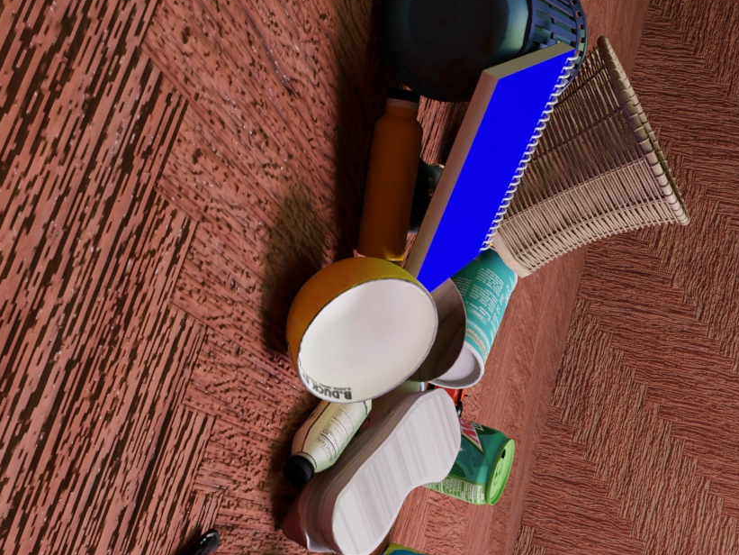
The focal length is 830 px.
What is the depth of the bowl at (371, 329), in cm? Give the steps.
Edges: (286, 329), (437, 329)
Actual size ≈ 11.7 cm
Size in pixels = 437 − 286 = 151 px
Depth = focal length × actual size ÷ size in pixels = 830 × 11.7 ÷ 151 = 64.3 cm
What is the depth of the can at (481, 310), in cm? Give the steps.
Edges: (493, 249), (442, 388)
Actual size ≈ 17.1 cm
Size in pixels = √((493 − 442)² + (388 − 249)²) = 148 px
Depth = focal length × actual size ÷ size in pixels = 830 × 17.1 ÷ 148 = 95.9 cm
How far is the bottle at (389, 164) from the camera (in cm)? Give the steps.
Edges: (404, 90), (380, 259)
Actual size ≈ 14.8 cm
Size in pixels = √((404 − 380)² + (259 − 90)²) = 171 px
Depth = focal length × actual size ÷ size in pixels = 830 × 14.8 ÷ 171 = 71.8 cm
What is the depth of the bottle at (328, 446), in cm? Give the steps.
Edges: (356, 402), (296, 485)
Actual size ≈ 8.7 cm
Size in pixels = √((356 − 296)² + (485 − 402)²) = 102 px
Depth = focal length × actual size ÷ size in pixels = 830 × 8.7 ÷ 102 = 70.8 cm
